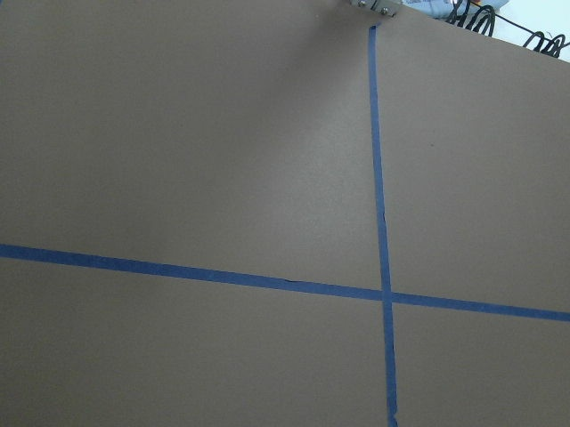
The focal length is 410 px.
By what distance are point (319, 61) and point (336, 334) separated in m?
0.305

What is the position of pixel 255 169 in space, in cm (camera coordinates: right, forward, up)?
(-2.9, 40.2, 4.5)

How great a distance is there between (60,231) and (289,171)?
209mm

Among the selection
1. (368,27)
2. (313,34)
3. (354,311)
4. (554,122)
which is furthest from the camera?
(554,122)

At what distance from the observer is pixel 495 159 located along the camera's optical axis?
50.6cm

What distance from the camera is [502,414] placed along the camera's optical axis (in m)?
0.382

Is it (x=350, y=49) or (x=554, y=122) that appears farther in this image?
(x=554, y=122)

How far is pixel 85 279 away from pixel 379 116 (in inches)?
13.61

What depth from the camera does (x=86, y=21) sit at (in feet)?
1.338

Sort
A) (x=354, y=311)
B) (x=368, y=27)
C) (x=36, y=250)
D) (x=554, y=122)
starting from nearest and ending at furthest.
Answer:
(x=36, y=250) < (x=354, y=311) < (x=368, y=27) < (x=554, y=122)

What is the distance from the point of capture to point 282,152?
1.373 ft

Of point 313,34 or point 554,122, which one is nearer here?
point 313,34

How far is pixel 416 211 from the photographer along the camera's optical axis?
441mm

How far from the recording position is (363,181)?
0.435 metres

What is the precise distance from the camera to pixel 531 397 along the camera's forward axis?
0.398 m

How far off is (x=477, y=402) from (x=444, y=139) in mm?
287

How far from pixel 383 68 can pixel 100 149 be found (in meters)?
0.339

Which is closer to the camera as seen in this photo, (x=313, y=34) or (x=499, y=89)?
(x=313, y=34)

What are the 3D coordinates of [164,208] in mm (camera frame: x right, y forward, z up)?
(-105, 361, 6)

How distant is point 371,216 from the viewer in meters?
0.421

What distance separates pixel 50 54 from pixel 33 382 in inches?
11.26

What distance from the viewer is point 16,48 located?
376 millimetres

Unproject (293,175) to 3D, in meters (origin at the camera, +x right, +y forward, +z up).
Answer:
(0.008, 0.412, 0.040)
